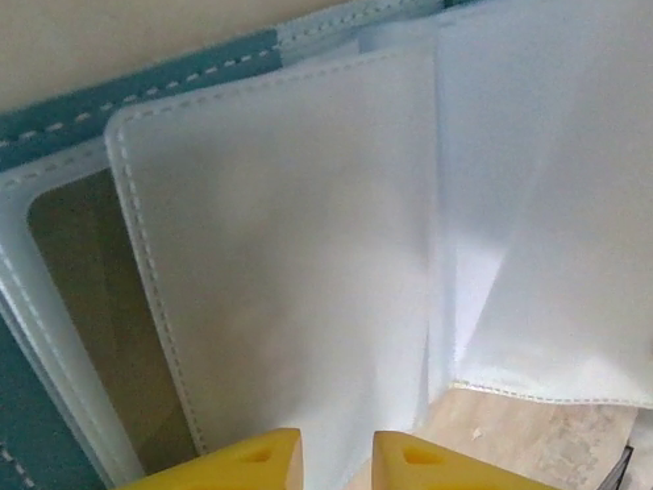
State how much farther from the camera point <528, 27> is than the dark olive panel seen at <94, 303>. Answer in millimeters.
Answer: It's 44 mm deeper.
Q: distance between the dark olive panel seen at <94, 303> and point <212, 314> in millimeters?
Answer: Approximately 16 mm.
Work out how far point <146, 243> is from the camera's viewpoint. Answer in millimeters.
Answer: It's roughly 67 mm from the lens.
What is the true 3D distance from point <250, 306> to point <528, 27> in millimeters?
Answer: The distance is about 87 mm.
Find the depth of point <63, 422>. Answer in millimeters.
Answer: Depth: 70 mm.
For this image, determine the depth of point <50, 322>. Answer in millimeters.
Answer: 65 mm, roughly.
